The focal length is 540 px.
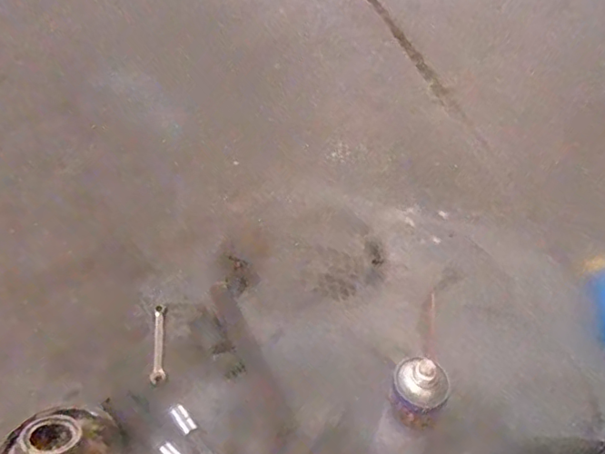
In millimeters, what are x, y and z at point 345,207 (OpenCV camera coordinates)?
(85, -38, 1064)

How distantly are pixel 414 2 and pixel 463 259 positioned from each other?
1.623m

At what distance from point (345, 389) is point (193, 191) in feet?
1.561

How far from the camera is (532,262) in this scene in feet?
3.230

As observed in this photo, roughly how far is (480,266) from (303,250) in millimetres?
317

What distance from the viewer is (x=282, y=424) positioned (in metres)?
0.751

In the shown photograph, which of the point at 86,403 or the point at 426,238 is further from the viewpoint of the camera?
the point at 426,238

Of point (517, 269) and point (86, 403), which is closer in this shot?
point (86, 403)

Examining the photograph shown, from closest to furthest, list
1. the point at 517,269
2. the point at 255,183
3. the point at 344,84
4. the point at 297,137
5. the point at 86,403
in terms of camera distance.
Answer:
1. the point at 86,403
2. the point at 517,269
3. the point at 255,183
4. the point at 297,137
5. the point at 344,84

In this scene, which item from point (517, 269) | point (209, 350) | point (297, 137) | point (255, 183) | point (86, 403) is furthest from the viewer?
point (297, 137)

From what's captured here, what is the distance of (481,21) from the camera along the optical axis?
2090 mm

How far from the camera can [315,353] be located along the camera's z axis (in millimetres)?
823

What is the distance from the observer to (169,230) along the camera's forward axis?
3.176ft

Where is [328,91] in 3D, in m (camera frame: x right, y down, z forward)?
(0.065, -0.339, 1.356)

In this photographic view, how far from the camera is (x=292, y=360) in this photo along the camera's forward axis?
0.813 meters

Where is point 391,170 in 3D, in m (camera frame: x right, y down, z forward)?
(0.192, -0.122, 1.164)

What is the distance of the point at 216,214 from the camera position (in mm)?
1002

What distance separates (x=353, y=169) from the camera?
1149 millimetres

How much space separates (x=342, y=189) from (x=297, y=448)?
532 millimetres

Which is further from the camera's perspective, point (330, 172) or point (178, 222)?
point (330, 172)

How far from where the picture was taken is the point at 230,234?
3.212 ft

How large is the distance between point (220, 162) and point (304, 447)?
0.588 meters

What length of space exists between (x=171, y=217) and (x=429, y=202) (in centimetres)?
50.6
